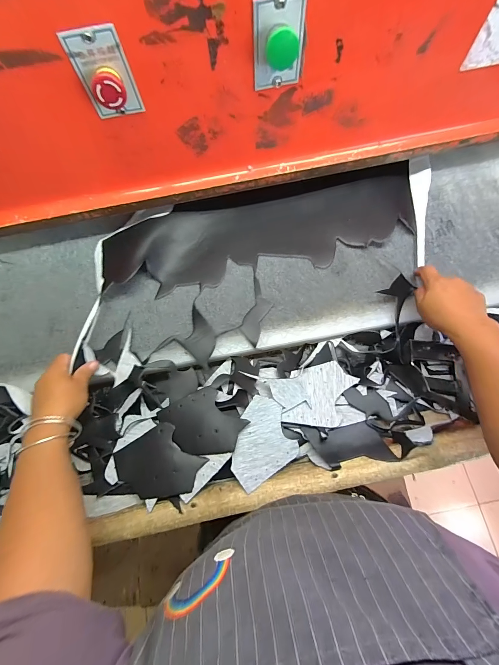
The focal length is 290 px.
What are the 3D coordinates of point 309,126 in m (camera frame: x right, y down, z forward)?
(0.095, -0.328, 0.467)

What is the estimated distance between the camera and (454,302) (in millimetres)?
411

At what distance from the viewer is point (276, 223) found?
1.777ft

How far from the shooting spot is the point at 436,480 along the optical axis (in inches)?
50.59

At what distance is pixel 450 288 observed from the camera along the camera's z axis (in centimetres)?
42.2

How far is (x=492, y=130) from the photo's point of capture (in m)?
0.531

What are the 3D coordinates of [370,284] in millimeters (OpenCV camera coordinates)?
(213, -84, 516)

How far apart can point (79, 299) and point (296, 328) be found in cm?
39.2

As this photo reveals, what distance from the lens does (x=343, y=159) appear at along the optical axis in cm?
51.7

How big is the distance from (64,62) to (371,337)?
557mm

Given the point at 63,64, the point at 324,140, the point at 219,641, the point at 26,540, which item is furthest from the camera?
the point at 324,140

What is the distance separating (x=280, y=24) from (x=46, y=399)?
0.543m

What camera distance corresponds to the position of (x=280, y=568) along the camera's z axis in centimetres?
21.5

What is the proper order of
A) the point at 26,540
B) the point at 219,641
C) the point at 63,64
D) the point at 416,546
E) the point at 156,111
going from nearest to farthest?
1. the point at 219,641
2. the point at 416,546
3. the point at 26,540
4. the point at 63,64
5. the point at 156,111

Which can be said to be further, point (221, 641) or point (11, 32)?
point (11, 32)

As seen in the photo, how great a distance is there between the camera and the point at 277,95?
0.412 metres

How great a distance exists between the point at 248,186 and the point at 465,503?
1.507 metres

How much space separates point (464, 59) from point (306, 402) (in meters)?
0.544

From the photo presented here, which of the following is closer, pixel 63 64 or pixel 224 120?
pixel 63 64

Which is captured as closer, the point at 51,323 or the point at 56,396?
the point at 56,396

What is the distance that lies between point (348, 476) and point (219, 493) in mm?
181

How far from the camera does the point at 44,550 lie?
29.3cm

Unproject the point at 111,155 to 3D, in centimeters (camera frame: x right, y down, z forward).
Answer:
(-21.0, -27.0, 44.7)
